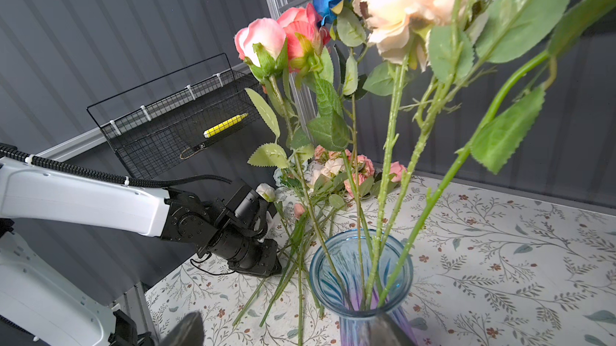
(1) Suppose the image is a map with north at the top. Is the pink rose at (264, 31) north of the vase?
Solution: yes
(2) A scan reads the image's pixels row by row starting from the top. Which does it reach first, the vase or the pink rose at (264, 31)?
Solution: the pink rose
